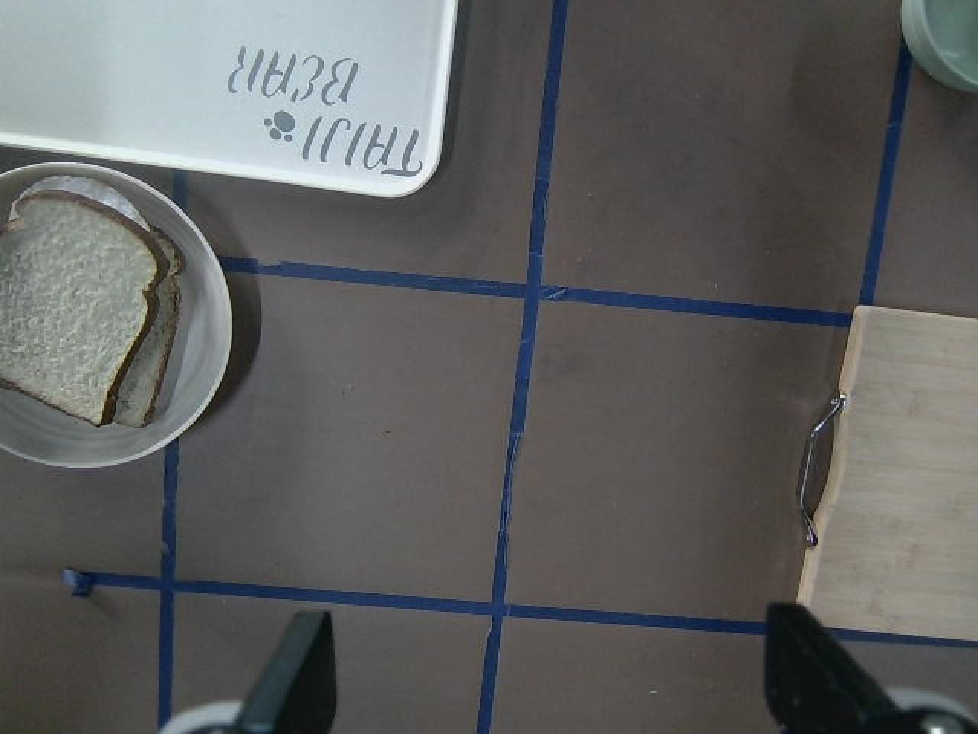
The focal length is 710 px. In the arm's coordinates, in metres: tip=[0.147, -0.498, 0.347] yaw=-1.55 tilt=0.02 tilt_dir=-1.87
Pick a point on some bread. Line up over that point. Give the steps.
Bread: pixel (83, 271)
Going straight down, the gripper lands at: (501, 400)
Gap right in the picture ~ -0.262 m
Gap up in the picture ~ 0.094 m
Picture right, in the arm's axes = (cos(yaw), sin(yaw)) = (cos(-1.55), sin(-1.55)) = (0.021, -1.000)
Picture up, in the arm's axes = (-sin(yaw), cos(yaw)) = (1.000, 0.021)
Move = gap right * picture right + gap up * picture up = -0.262 * (0.021, -1.000) + 0.094 * (1.000, 0.021) = (0.088, 0.264) m
New position = tip + move = (0.147, -0.498) + (0.088, 0.264) = (0.235, -0.234) m
Distance to move = sqrt(0.088**2 + 0.264**2) = 0.278 m
Lined up before the move (within 0.02 m)? 0.278 >= 0.02, so no
